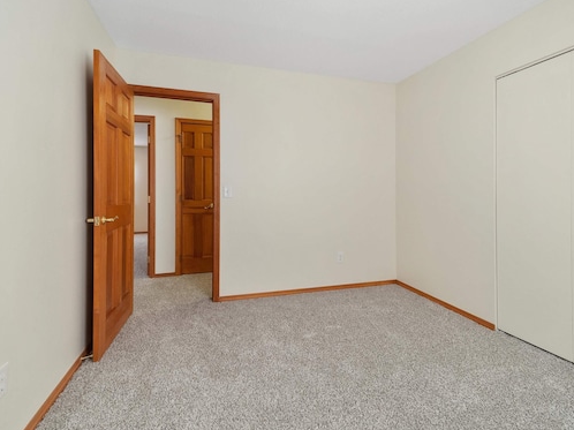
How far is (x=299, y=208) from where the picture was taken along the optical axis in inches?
134

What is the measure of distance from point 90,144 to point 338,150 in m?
2.40

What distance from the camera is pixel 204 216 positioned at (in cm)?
425

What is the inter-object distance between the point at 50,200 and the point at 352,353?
2034 millimetres

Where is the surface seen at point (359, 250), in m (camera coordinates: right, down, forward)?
(0.84, 0.41, 3.65)

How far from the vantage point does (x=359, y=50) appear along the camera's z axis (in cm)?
274

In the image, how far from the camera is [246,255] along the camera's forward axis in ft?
10.6

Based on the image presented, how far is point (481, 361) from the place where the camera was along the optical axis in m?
2.07

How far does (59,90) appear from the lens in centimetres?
166

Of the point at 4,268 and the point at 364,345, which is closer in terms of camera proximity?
the point at 4,268

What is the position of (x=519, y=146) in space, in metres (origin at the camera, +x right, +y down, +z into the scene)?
(1.74, -0.52, 2.30)

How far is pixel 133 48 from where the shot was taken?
275 centimetres

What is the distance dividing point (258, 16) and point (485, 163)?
7.08 ft

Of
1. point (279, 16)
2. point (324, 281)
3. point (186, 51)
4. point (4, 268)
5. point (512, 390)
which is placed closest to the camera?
point (4, 268)

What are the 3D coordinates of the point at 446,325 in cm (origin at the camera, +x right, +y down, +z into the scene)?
(132, 90, 263)

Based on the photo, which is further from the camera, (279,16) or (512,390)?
(279,16)

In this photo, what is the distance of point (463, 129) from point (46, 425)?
3.45 metres

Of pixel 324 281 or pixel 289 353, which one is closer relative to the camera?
pixel 289 353

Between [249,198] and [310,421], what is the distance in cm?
210

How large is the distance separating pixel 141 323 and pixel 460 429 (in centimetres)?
231

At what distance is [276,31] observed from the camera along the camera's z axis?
242 centimetres

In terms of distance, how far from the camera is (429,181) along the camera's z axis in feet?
10.5

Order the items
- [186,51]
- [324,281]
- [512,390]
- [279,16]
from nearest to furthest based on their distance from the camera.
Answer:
[512,390] → [279,16] → [186,51] → [324,281]
